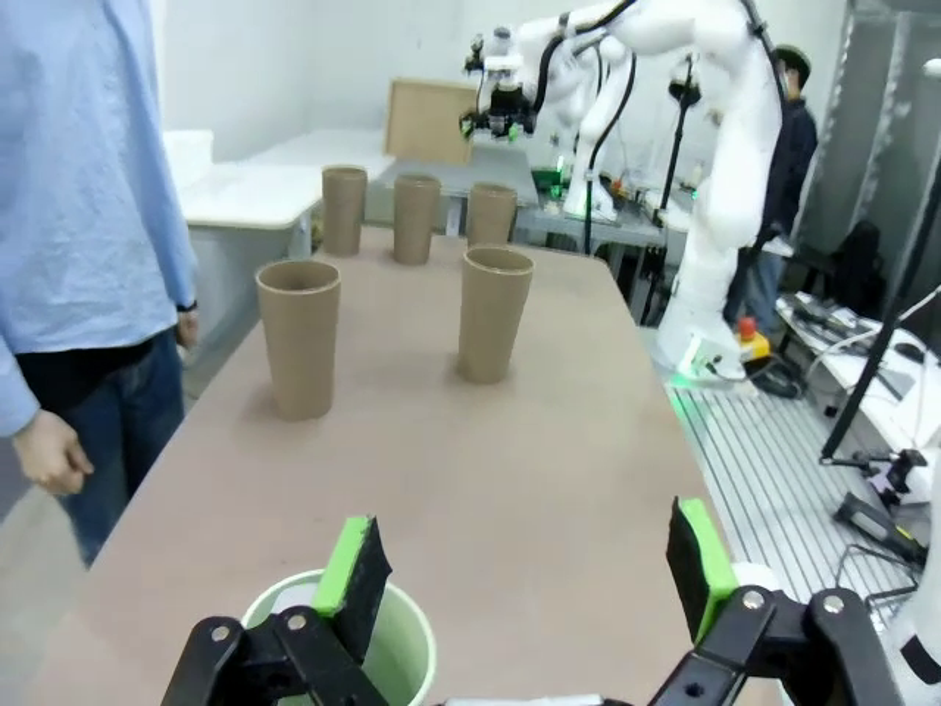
Before the grasp: does the tan cup seen at (302,389) fit within a 6 cm grip aperture? Reply YES or NO. -> NO
Actual length of the tan cup seen at (302,389), please. Measure in cm. -> 17.6 cm
Not the pixel distance, the real one: how far is the tan cup seen at (302,389) from the mint cup seen at (400,665)? Measure in cm. -> 37.1 cm
